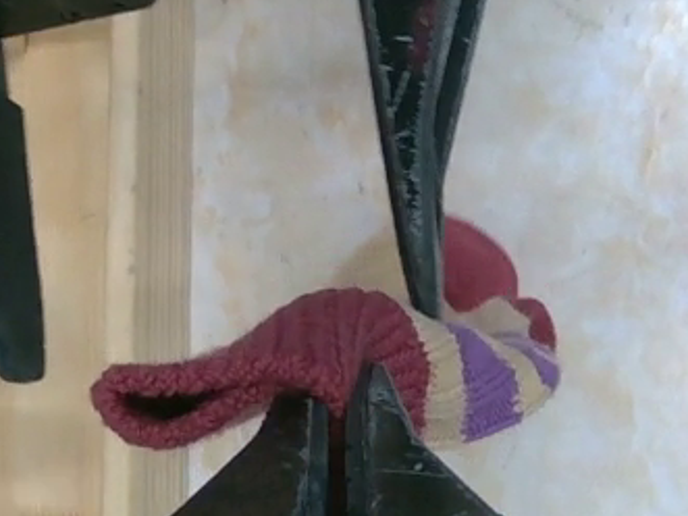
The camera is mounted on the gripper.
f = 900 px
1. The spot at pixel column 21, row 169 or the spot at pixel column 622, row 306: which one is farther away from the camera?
spot at pixel column 622, row 306
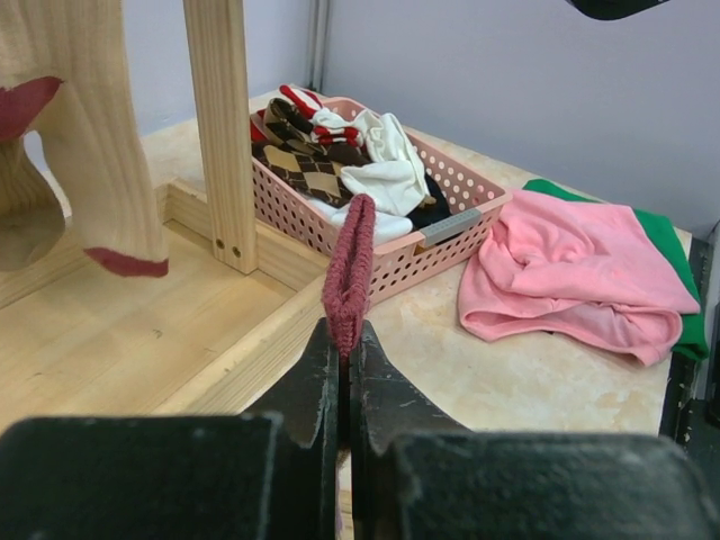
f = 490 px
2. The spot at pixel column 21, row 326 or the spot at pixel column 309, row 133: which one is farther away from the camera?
spot at pixel column 309, row 133
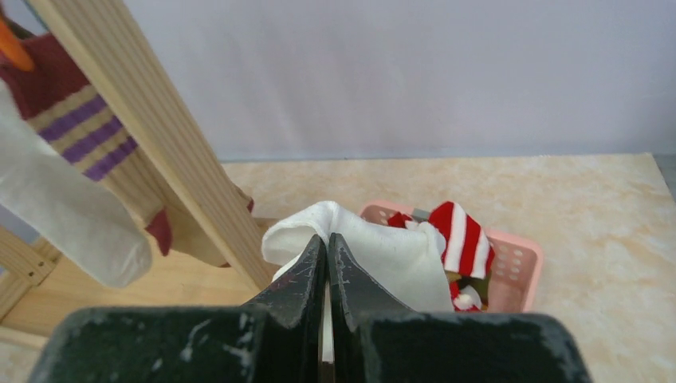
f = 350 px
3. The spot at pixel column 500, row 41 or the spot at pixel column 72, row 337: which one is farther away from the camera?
spot at pixel column 500, row 41
